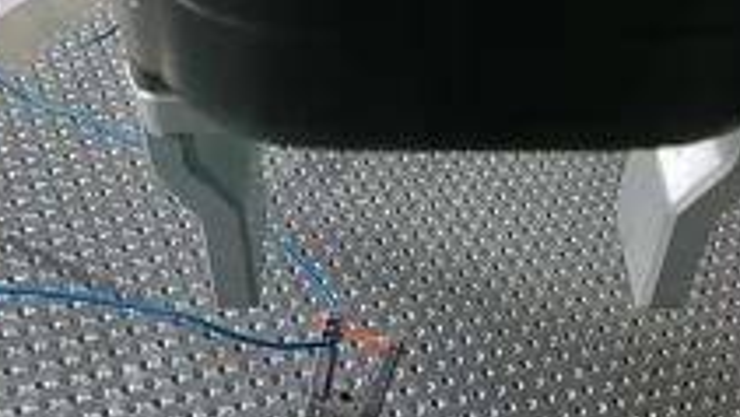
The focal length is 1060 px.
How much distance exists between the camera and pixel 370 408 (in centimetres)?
44.8

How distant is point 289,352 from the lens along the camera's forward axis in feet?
2.095

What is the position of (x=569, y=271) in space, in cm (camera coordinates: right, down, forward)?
(14.0, 4.4, 74.6)

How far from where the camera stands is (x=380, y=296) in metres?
0.691

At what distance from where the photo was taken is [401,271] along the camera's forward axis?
71.4 cm

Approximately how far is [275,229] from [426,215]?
114 mm

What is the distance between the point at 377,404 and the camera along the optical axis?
0.447 m

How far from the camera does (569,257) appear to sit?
75.7cm

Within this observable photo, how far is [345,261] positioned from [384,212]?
63mm

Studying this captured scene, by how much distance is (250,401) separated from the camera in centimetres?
60.4

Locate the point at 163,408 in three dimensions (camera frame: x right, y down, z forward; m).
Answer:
(-0.114, 0.111, 0.588)

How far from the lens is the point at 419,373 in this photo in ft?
2.118

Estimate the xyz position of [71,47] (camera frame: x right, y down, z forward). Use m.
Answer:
(-0.236, -0.128, 0.846)

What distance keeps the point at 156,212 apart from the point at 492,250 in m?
0.234

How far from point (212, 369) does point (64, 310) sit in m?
0.096

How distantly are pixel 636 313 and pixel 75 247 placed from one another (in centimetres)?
37.4

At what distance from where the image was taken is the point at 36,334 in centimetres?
61.2
